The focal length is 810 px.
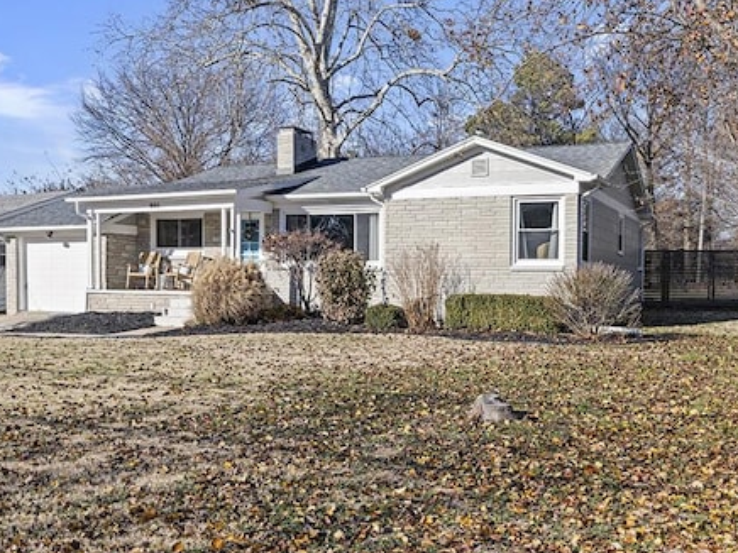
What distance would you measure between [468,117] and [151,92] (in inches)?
622

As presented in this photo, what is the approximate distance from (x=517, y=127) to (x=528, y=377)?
20049 mm

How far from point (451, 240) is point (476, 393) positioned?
337 inches

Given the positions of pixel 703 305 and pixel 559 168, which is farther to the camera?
pixel 703 305

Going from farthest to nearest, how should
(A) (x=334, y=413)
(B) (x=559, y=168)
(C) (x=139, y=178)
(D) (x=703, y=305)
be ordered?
(C) (x=139, y=178) → (D) (x=703, y=305) → (B) (x=559, y=168) → (A) (x=334, y=413)

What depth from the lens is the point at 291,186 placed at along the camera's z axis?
62.5ft

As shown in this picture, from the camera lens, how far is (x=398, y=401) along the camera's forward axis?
792 centimetres

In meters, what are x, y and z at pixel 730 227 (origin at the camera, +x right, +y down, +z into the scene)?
(15.76, -2.14, 35.06)

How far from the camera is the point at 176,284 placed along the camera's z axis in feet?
67.3

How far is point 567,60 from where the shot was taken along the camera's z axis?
8600 millimetres

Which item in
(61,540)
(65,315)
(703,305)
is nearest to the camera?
(61,540)

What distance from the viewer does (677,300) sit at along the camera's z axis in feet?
83.6

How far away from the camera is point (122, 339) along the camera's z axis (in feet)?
47.8

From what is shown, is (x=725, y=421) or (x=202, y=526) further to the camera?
(x=725, y=421)

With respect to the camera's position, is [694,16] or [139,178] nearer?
[694,16]

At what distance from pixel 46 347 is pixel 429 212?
7.95 m

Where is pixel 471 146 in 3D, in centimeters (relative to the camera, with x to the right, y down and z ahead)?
(206, -261, 1627)

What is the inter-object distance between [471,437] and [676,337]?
8.96 meters

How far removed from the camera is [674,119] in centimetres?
1134

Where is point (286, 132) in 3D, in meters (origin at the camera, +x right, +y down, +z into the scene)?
(-2.18, -3.82, 21.71)

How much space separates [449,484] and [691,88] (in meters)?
5.87

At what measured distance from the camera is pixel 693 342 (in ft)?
43.2

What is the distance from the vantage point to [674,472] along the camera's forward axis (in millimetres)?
5417
